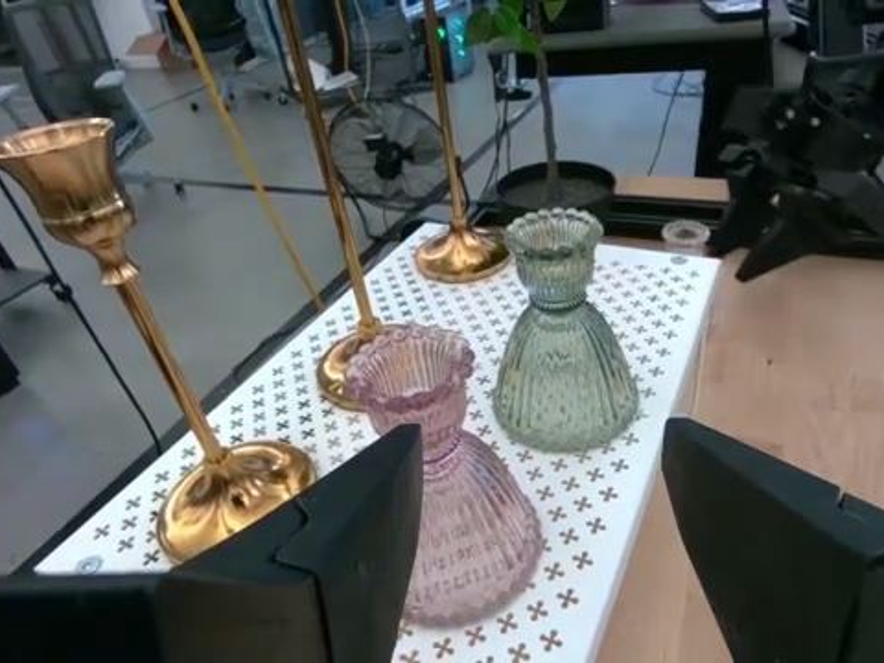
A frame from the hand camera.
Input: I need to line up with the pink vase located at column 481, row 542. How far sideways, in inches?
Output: About 0.4in left, I think.
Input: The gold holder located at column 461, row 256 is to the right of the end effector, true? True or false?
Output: false
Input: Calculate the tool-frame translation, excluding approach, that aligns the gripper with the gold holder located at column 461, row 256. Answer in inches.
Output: It's 1.0in left and 1.1in down in the gripper's frame.
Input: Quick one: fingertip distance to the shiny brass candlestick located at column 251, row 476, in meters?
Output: 0.177m away.
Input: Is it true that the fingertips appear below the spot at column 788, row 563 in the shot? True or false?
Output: False.
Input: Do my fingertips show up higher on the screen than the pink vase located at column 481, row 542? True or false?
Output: True.
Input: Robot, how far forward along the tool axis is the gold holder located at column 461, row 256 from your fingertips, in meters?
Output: Roughly 0.287m.
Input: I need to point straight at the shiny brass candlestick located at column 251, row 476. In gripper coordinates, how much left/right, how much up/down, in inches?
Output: The gripper should go 4.2in left and 3.2in down.
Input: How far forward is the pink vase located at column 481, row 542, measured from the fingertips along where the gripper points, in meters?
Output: 0.066m from the fingertips.
